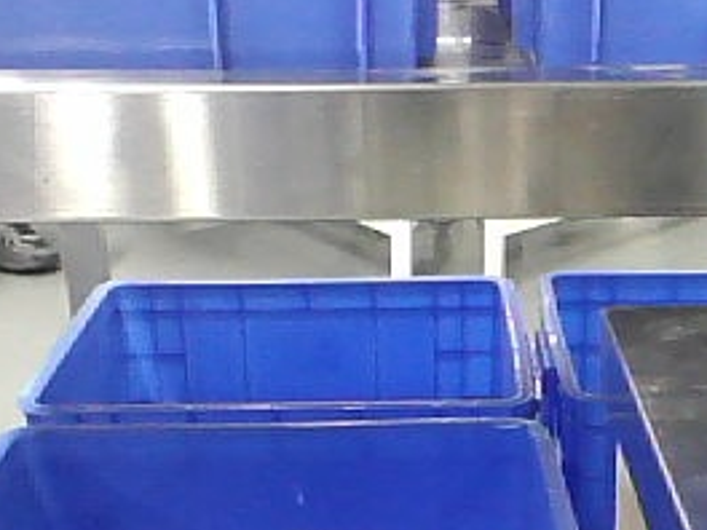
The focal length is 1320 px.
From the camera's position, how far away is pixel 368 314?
4.474 feet

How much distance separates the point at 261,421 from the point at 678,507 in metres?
0.676

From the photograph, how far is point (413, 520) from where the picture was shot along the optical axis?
3.542 feet

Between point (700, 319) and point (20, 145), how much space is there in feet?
0.995

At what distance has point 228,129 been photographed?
0.563 meters

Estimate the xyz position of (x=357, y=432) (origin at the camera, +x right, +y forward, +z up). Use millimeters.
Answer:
(3, 1052, -134)

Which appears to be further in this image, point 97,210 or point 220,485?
point 220,485

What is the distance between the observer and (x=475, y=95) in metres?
0.559

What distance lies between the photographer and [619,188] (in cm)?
56.7

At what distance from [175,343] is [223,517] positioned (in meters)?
0.326

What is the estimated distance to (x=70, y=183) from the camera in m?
0.570

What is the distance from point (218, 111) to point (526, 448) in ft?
1.922

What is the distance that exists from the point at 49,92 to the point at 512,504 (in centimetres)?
64.5

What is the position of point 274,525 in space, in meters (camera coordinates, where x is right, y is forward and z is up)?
(-0.064, 1.067, -0.212)

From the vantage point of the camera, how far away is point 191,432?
1031 millimetres

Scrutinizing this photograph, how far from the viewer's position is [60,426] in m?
1.007

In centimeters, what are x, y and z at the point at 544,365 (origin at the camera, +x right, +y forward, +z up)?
(17.5, 119.8, -9.2)

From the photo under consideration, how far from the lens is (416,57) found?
606 mm

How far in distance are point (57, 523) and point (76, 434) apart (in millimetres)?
81

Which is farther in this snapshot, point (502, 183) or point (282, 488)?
point (282, 488)

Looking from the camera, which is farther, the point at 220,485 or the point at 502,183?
the point at 220,485
